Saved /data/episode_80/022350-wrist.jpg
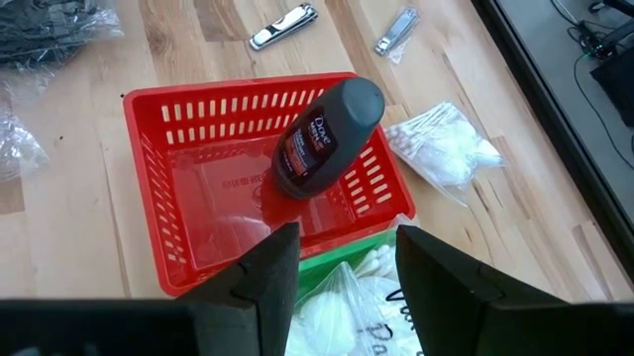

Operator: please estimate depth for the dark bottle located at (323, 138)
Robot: About 0.170 m.
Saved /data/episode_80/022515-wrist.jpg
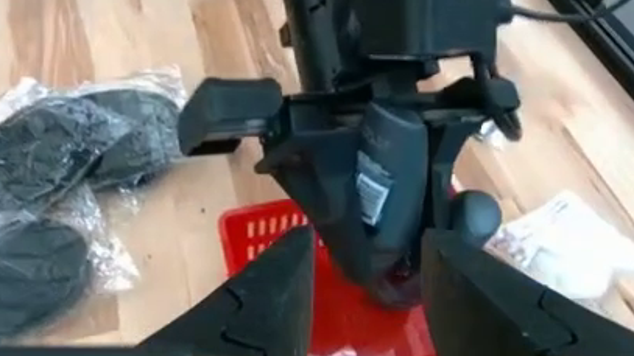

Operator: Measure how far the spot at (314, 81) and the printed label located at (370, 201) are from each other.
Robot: About 0.064 m.
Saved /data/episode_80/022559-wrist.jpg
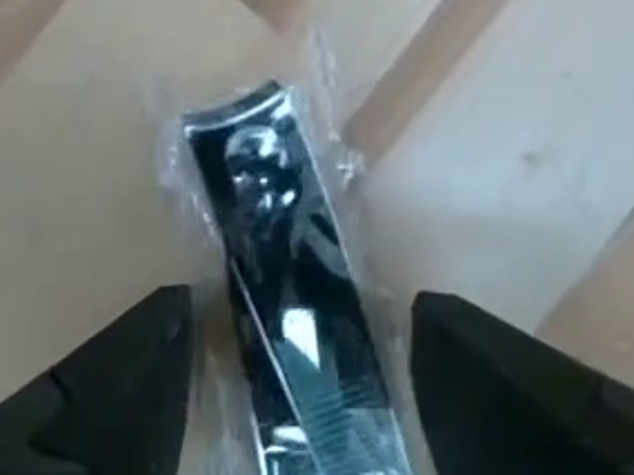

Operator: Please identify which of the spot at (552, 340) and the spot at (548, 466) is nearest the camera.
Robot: The spot at (548, 466).
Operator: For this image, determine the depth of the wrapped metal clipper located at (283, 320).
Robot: About 0.104 m.
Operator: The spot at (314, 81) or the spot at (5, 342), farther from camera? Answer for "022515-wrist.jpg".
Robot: The spot at (5, 342).
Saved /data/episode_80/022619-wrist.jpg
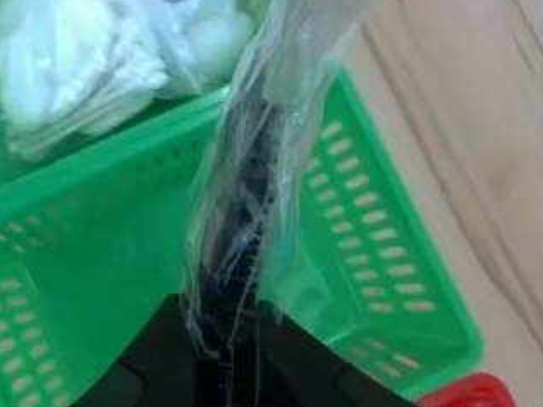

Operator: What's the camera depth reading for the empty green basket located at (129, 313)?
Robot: About 0.225 m.
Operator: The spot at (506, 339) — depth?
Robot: About 0.259 m.
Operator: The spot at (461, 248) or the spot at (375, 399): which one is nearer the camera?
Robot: The spot at (375, 399).
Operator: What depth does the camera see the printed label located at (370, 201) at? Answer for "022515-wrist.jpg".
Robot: About 0.234 m.
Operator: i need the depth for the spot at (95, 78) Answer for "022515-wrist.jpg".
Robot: About 0.415 m.
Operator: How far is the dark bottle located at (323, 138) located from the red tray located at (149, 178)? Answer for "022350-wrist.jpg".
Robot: About 0.093 m.
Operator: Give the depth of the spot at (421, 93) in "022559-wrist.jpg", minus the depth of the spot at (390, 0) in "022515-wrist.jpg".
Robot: -0.092 m.
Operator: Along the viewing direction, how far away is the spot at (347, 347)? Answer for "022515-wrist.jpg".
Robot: About 0.318 m.
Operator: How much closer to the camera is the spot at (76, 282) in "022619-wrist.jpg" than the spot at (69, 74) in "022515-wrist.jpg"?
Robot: 0.191 m.
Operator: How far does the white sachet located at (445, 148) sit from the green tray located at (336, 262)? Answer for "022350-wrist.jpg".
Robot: About 0.151 m.
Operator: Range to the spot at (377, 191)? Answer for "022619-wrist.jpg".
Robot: About 0.204 m.
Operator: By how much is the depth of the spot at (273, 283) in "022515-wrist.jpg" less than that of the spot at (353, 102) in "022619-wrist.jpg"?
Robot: 0.119 m.
